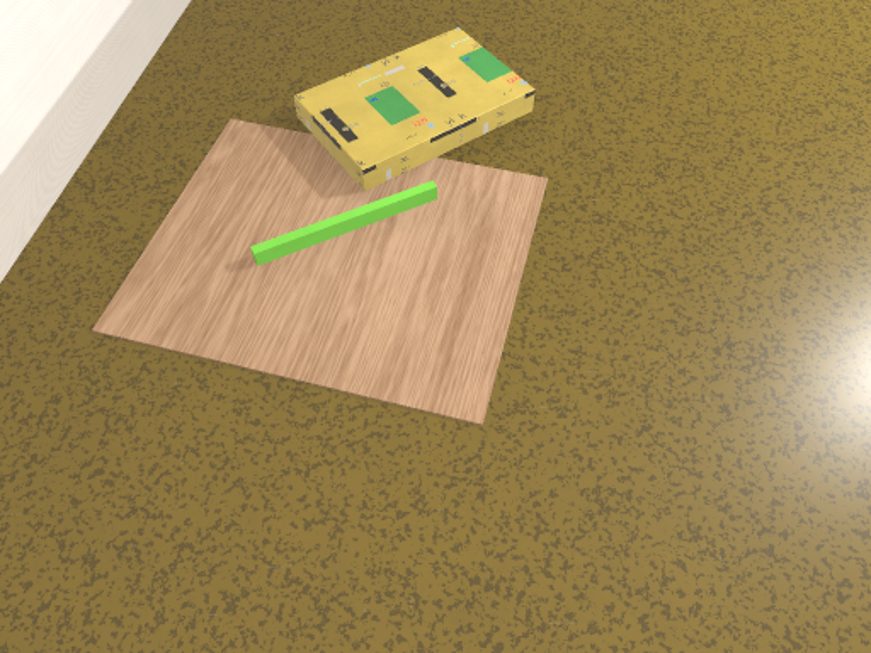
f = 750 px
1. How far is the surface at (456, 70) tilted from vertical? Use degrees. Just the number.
90
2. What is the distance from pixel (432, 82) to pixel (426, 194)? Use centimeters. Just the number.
16.3
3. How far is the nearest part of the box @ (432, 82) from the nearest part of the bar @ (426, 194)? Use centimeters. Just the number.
3.5
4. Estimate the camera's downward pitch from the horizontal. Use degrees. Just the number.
55
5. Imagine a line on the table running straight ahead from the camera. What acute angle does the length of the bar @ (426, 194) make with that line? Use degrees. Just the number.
62
